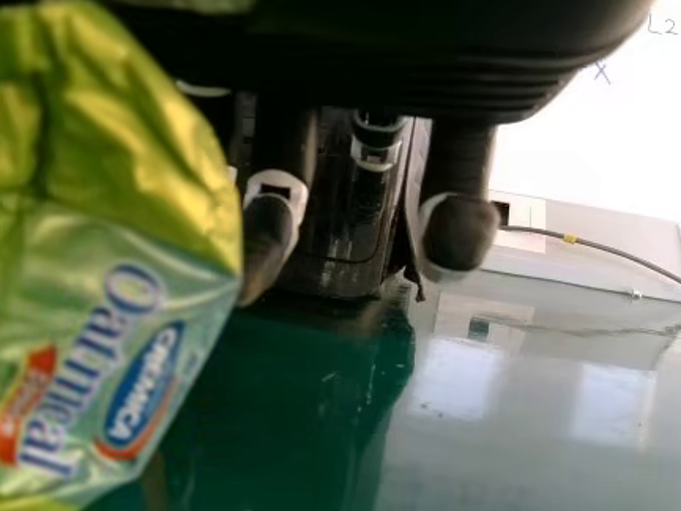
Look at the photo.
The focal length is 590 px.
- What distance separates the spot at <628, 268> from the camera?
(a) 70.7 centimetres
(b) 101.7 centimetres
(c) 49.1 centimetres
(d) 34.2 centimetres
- a
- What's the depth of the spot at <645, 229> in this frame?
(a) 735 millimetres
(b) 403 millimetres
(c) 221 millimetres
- a
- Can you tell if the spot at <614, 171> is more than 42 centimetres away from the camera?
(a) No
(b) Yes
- b
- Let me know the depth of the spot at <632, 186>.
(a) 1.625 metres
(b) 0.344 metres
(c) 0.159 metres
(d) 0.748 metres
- d
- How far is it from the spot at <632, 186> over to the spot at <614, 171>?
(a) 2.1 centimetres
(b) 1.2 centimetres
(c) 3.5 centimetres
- c
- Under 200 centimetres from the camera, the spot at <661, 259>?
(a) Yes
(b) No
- a
